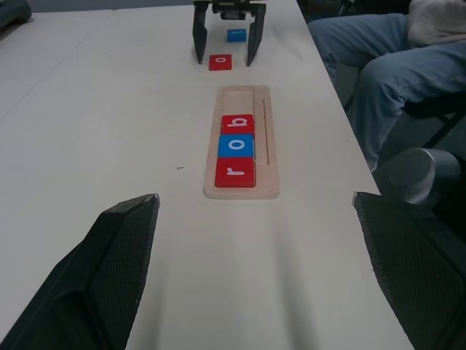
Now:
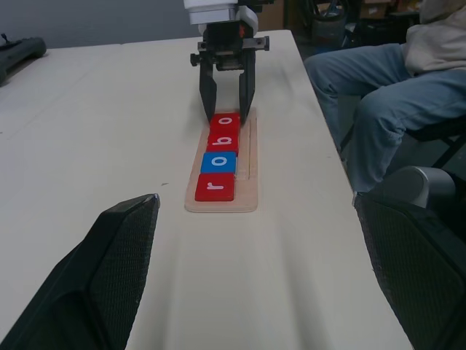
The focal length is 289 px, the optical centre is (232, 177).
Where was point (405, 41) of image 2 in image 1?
[407, 12]
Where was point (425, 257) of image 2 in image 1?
on the gripper
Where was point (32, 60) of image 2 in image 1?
[17, 25]
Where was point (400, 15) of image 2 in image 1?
out of view
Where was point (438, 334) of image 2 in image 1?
on the gripper
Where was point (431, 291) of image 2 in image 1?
on the gripper
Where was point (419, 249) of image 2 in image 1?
on the gripper
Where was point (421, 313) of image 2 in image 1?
on the gripper
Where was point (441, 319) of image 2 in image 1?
on the gripper
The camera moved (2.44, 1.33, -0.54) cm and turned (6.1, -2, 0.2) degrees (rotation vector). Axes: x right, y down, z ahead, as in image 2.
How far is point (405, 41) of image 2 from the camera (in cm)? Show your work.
In image 1: (407, 12)
Lens distortion: small
With the camera's turn undone = (407, 12) rotated by (-6.1, 2, -0.2) degrees = (411, 47)
Parallax in x = 411 - 405 = 6 px, too small to triangulate
Depth by eye ≈ 100.6 cm
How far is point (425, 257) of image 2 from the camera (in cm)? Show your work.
In image 1: it moves with the camera, so can't triangulate
Depth by eye ≈ 6.7 cm
